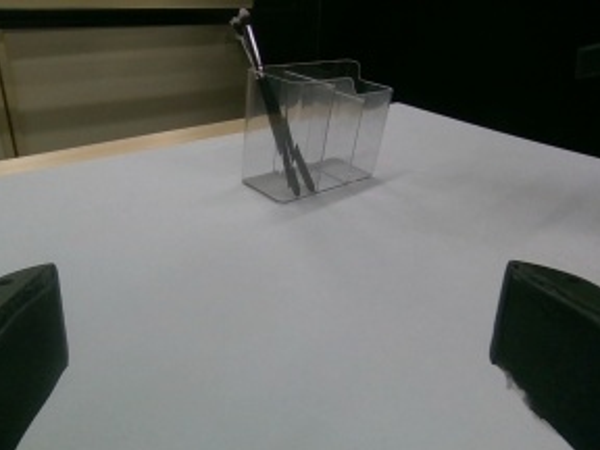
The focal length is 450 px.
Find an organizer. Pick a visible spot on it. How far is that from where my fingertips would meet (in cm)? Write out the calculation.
Where the fingertips would meet: pixel (272, 280), depth ≈ 11.4 cm
Organizer: pixel (317, 109), depth ≈ 35.3 cm
Forward = object depth − fingertip depth = 35.3 − 11.4 = 23.9 cm
Right of the fingertips ≈ 5.6 cm
Down from the fingertips ≈ -11.8 cm
Distance = √(forward² + right² + down²) = √(23.9² + 5.6² + (-11.8)²) = 27.2 cm
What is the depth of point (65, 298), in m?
0.263
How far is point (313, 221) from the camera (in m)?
0.361
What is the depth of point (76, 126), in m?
1.508
